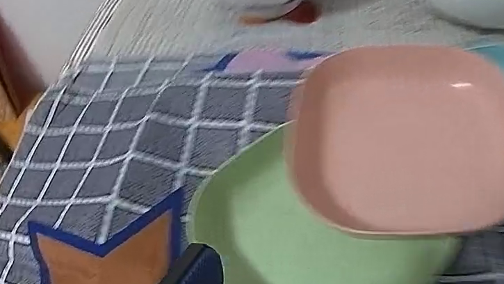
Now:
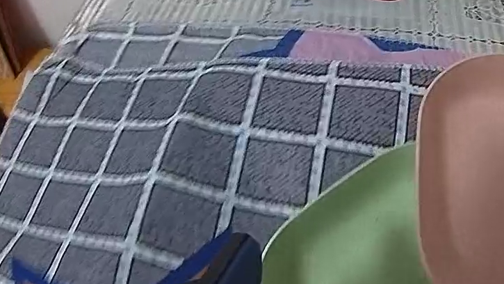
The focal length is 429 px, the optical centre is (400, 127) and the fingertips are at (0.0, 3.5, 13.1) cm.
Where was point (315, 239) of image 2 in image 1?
[237, 186]
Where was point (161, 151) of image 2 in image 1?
[136, 139]
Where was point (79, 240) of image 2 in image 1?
[78, 202]
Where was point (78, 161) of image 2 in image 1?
[77, 155]
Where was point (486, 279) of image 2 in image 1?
[349, 195]
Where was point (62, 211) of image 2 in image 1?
[65, 188]
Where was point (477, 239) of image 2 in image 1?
[345, 176]
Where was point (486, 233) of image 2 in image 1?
[352, 172]
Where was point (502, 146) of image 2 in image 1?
[365, 112]
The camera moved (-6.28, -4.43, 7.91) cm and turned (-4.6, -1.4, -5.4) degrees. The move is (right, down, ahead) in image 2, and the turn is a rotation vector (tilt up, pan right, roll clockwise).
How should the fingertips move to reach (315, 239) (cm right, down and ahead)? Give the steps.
Match in image 1: (237, 186)
Lens distortion: large, but it has little effect on this depth
Without the rotation = (237, 186) rotated by (4.6, 1.4, 5.4) degrees = (247, 136)
Shift in y = 136 - 239 = -103 px
Pixels from centre = 136 - 127 = 9 px
Depth = (focal length * move down - pixels from centre * move ahead) / shift = (429 * (-4.43) - 9 * 7.91) / (-103) = (-1900.47 - 71.19) / (-103) = -1971.66 / (-103) = 19.1 cm
Right of the camera ≈ -4.0 cm
Down from the camera ≈ 5.2 cm
From the fingertips = (right, down, depth) - fingertips = (-4.0, 5.2, 19.1) - (0.0, 3.5, 13.1) = (-4.0, 1.7, 6.0) cm
Between the fingers? no
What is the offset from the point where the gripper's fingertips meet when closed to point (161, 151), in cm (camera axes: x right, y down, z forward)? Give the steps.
Match in image 1: (136, 139)
Lens distortion: too large to triangulate
Depth by eye ≈ 20.0 cm
Right of the camera ≈ -12.6 cm
Down from the camera ≈ 1.3 cm
From the fingertips = (right, down, depth) - fingertips = (-12.6, 1.3, 20.0) - (0.0, 3.5, 13.1) = (-12.6, -2.2, 6.9) cm
Between the fingers? no
